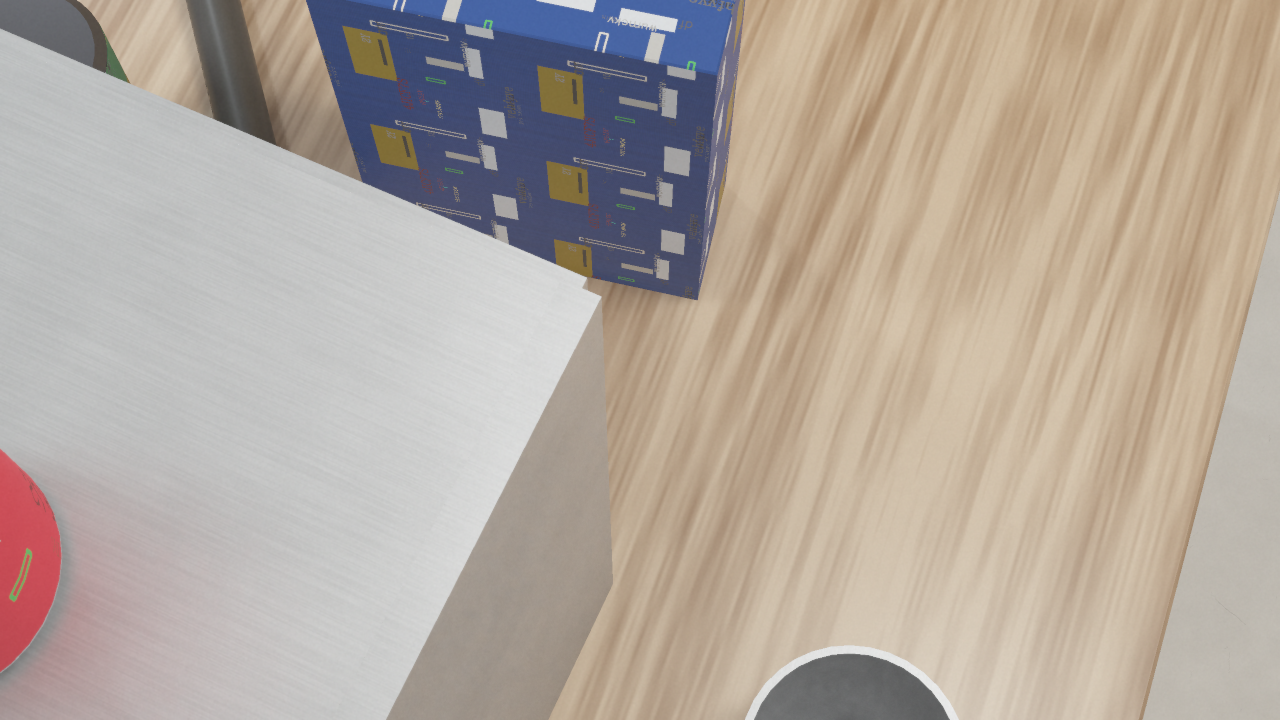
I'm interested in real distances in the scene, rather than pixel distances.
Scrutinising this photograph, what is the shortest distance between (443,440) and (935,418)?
376 mm

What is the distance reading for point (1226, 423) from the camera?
1511mm

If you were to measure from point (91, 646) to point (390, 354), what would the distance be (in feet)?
0.339

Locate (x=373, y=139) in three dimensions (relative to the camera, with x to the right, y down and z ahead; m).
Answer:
(-0.109, -0.090, 0.722)

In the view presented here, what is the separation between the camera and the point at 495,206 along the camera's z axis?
2.476 ft

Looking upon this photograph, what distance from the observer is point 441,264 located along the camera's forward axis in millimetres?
468

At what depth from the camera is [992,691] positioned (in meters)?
0.735

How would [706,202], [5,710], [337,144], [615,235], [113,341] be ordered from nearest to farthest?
[5,710]
[113,341]
[706,202]
[615,235]
[337,144]

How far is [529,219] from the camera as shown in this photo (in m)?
0.759

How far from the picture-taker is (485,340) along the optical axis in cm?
46.0

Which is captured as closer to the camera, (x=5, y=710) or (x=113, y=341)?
(x=5, y=710)

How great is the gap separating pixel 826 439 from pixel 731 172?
13.7 cm

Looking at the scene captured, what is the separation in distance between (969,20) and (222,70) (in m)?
0.356

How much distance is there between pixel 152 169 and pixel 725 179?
37.8 cm

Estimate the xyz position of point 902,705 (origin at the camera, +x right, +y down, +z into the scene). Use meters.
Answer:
(0.101, 0.133, 0.680)

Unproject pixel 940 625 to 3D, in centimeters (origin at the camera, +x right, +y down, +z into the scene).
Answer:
(12.7, 11.2, 74.5)

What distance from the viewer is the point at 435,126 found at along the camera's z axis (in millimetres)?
698

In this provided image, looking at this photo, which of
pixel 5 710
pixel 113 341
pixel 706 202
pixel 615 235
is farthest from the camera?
pixel 615 235

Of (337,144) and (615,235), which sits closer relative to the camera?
(615,235)

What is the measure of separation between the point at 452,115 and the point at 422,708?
293 mm

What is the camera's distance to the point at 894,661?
2.154ft

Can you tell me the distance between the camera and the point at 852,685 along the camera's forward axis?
0.686 m
